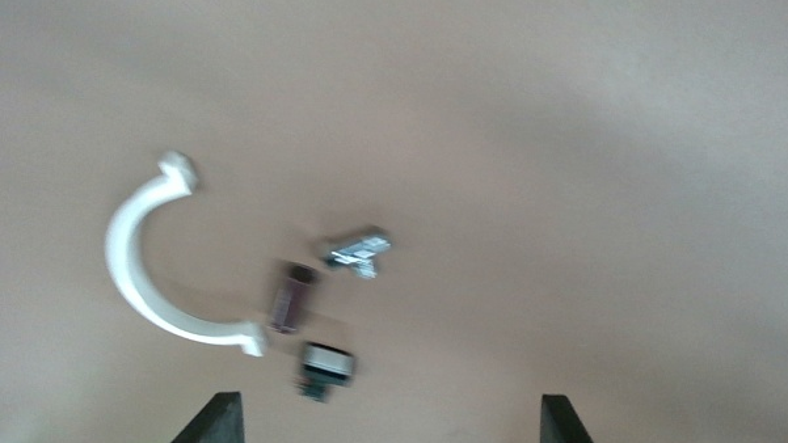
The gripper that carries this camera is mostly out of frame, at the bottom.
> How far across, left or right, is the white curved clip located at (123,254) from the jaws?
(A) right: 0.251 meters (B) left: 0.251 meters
B
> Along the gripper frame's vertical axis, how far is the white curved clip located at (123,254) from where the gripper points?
up: 0.017 meters
